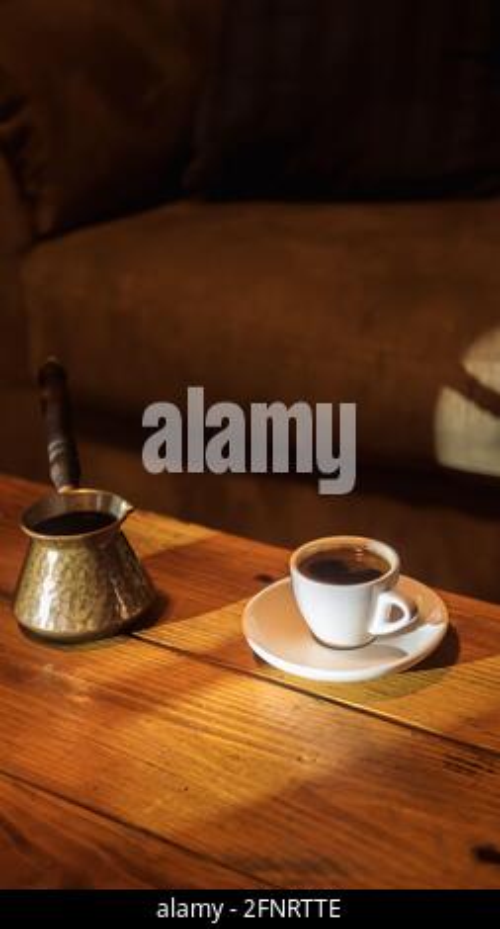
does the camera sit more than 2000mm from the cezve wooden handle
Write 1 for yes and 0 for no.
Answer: 0
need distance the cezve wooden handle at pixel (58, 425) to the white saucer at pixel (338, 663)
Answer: Just about 233mm.
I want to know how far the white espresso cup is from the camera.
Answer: The white espresso cup sits about 1006mm away.
